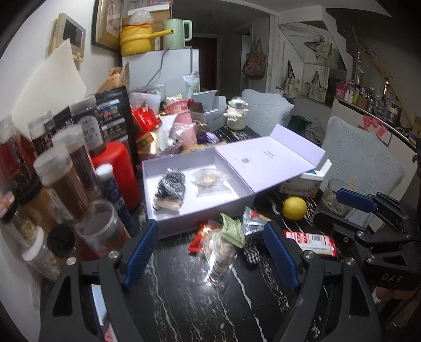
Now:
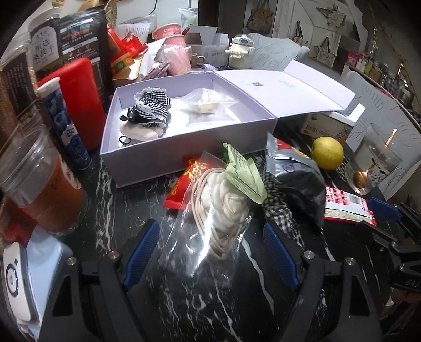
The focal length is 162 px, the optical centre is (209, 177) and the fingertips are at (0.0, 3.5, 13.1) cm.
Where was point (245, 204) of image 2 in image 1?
[232, 248]
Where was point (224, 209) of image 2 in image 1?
[220, 251]
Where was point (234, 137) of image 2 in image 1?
[227, 208]
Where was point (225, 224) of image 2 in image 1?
[221, 258]
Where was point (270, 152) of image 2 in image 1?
[245, 220]
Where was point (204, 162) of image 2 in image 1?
[209, 226]
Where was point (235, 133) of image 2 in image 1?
[228, 206]
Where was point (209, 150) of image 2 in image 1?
[212, 218]
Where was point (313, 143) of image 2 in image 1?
[283, 203]
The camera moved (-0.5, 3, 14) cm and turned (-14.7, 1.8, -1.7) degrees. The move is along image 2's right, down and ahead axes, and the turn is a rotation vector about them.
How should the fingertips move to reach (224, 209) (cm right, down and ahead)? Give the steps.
In image 1: (220, 251)
Lens distortion: too large to triangulate
Estimated depth ~ 14.2 cm
Right of the camera = (x - centre x) * depth / focal length = (224 - 209) * 14.2 / 162 = 1.3 cm
Down from the camera = (y - centre y) * depth / focal length = (209 - 177) * 14.2 / 162 = 2.8 cm
From the fingertips = (right, down, depth) - fingertips = (1.3, 2.8, 14.2) - (0.0, 3.5, 13.1) = (1.3, -0.7, 1.1) cm
Would the fingertips close on that exact spot? maybe
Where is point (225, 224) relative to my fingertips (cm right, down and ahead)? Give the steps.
In image 1: (221, 258)
Lens distortion: too large to triangulate
Estimated depth ~ 13.8 cm
Right of the camera = (x - centre x) * depth / focal length = (225 - 209) * 13.8 / 162 = 1.4 cm
Down from the camera = (y - centre y) * depth / focal length = (224 - 177) * 13.8 / 162 = 4.0 cm
From the fingertips = (right, down, depth) - fingertips = (1.4, 4.0, 13.8) - (0.0, 3.5, 13.1) = (1.4, 0.5, 0.7) cm
Would the fingertips close on that exact spot? maybe
